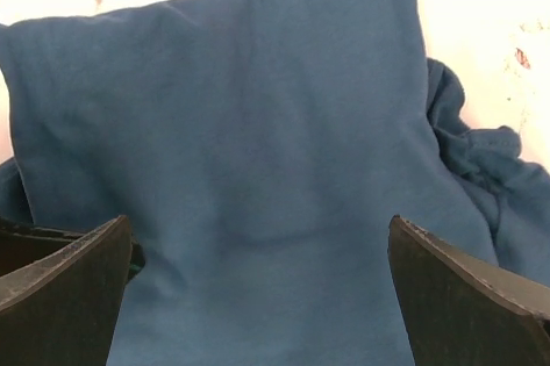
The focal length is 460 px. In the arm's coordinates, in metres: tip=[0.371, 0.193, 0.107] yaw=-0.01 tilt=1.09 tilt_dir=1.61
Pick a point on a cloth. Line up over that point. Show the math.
Cloth: at (262, 119)
Spot straight below the gripper: (273, 243)
Error right in the image: about -0.005 m
Error up in the image: about 0.061 m
Image right, in the arm's axes = (cos(yaw), sin(yaw)) = (cos(-0.01), sin(-0.01)) = (1.000, -0.010)
Image up, in the arm's axes = (-sin(yaw), cos(yaw)) = (0.010, 1.000)
Move = error right * image right + error up * image up = -0.005 * (1.000, -0.010) + 0.061 * (0.010, 1.000) = (-0.004, 0.061) m
Goal = tip + move = (0.371, 0.193) + (-0.004, 0.061) = (0.367, 0.254) m
Distance to move = sqrt((-0.004)^2 + 0.061^2) = 0.061 m
Lined up already (within 0.02 m)? 0.061 >= 0.02, so no
